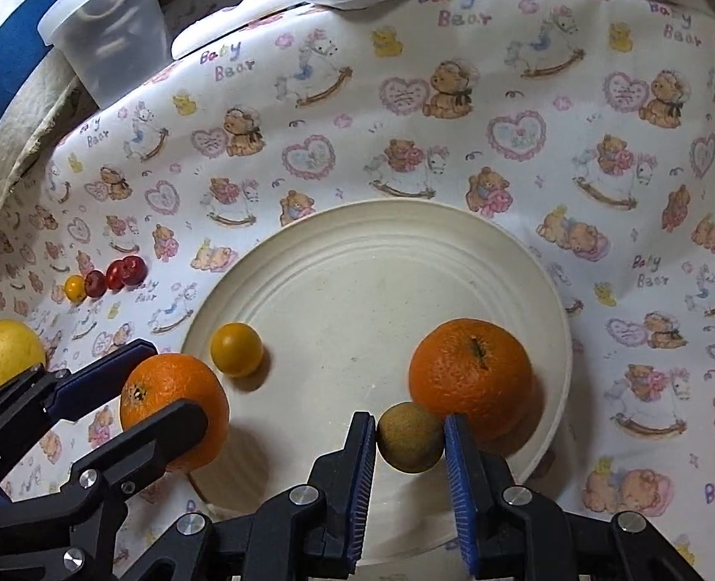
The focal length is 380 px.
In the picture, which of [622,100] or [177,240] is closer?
[622,100]

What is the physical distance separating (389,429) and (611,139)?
202mm

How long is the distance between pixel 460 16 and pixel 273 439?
23.6 centimetres

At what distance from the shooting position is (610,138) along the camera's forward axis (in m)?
0.17

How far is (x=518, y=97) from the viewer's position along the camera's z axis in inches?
7.32

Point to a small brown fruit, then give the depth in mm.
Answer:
(410, 437), 114 mm

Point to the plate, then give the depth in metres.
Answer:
[386, 231], 0.229 metres

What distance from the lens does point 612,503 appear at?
117mm

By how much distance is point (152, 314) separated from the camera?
27.0 cm

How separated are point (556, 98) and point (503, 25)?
5.5 centimetres

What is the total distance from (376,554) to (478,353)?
81 millimetres

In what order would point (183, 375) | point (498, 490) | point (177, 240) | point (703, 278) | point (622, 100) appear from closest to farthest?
point (498, 490)
point (183, 375)
point (622, 100)
point (703, 278)
point (177, 240)

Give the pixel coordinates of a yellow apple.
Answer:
(10, 354)

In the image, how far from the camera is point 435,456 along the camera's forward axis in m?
0.12

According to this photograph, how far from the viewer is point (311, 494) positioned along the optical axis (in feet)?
0.25

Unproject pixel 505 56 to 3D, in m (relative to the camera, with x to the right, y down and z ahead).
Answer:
(0.075, -0.132, 0.168)

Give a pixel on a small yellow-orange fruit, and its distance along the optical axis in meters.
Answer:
[236, 348], 0.186 meters

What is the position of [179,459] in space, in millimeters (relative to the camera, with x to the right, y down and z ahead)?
(-68, 59, 118)

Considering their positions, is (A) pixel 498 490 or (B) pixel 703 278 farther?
(B) pixel 703 278

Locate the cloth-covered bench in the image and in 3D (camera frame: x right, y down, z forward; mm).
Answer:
(626,169), at (156, -77, 176)

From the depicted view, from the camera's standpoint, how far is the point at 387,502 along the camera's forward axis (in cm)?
13.6

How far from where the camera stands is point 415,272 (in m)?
0.21
